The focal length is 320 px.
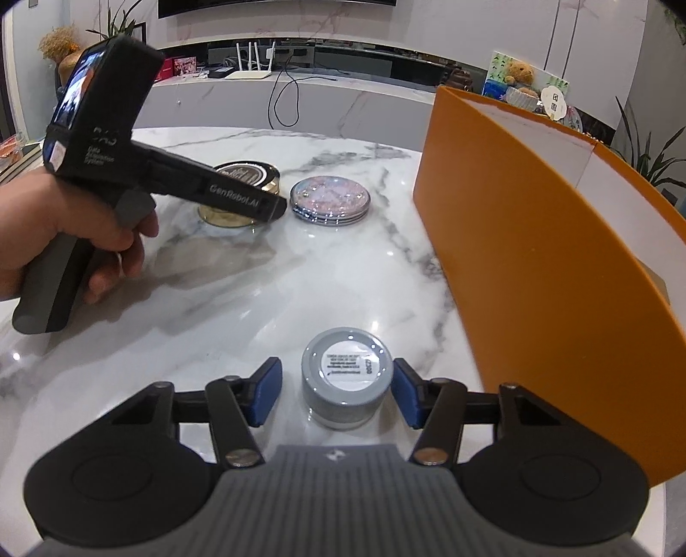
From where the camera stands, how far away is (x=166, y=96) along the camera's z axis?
1.21 m

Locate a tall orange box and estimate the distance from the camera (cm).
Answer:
[535,239], 12.9 cm

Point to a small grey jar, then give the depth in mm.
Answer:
[346,377], 127 mm

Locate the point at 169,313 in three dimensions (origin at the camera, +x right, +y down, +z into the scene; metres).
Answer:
(-0.120, 0.017, 0.205)

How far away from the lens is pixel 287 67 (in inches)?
48.27

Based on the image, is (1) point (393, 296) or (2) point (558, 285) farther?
(1) point (393, 296)

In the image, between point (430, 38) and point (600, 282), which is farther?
point (430, 38)

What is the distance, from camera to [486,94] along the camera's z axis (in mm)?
1143

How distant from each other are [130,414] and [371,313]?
0.17m

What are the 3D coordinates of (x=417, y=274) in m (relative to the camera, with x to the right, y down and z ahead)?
(0.062, -0.012, 0.248)

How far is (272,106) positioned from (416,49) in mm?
691

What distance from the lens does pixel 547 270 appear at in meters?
0.12

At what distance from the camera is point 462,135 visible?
0.616ft

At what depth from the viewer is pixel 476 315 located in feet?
0.62

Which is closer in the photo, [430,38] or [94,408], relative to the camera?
[94,408]

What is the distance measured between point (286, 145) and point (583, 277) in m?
0.40

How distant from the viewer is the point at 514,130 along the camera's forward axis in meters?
0.25

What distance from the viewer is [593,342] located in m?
0.09

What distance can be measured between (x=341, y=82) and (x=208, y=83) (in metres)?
0.60
